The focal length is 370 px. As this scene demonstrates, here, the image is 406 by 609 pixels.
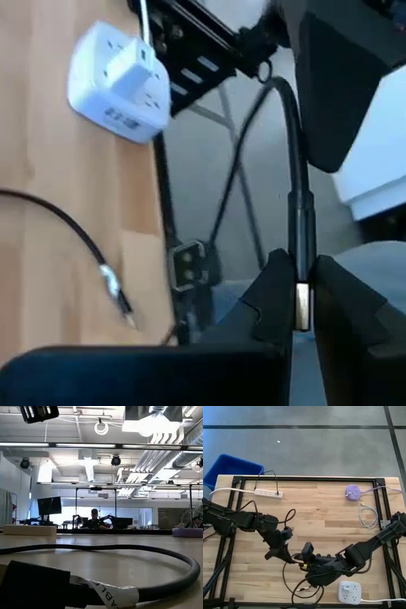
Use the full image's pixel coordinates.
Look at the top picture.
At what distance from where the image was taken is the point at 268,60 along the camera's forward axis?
0.78 m

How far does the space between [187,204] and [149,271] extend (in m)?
1.31

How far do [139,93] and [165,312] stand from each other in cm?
23.4

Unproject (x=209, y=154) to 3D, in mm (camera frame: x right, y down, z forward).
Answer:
(45, -256, 1976)

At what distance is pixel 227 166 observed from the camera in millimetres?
2046

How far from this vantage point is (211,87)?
0.74 m

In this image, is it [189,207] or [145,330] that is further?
[189,207]

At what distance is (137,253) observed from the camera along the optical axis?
38.1cm

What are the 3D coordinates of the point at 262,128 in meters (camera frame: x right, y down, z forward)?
(0.421, -0.521, 2.550)

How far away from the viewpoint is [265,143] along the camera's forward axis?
2.51 m

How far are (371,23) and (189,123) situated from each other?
6.052 feet

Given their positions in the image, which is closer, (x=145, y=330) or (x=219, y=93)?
(x=145, y=330)

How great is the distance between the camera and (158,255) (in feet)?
1.31

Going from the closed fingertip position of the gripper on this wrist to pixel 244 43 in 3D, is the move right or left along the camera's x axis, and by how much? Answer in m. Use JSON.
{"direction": "right", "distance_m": 0.053}

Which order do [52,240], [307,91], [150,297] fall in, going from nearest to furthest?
[307,91] → [52,240] → [150,297]

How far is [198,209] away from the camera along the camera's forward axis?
173.3 centimetres

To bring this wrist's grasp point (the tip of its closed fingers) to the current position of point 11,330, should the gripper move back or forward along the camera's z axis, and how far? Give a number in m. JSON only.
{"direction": "forward", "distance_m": 0.175}

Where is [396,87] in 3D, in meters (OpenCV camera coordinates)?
(1.662, -1.004, 2.927)

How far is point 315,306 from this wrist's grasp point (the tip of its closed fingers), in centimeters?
2.2

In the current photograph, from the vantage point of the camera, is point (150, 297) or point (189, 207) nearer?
point (150, 297)

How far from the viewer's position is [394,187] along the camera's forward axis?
300.1 cm

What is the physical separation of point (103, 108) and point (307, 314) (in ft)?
1.15

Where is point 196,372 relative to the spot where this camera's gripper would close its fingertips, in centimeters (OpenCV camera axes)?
(-2.9, -0.4, -7.1)

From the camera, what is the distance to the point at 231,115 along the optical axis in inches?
90.73

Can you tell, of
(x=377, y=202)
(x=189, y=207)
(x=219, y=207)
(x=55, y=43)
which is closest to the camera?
(x=55, y=43)

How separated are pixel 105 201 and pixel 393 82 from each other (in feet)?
10.76

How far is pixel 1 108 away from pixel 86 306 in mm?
183
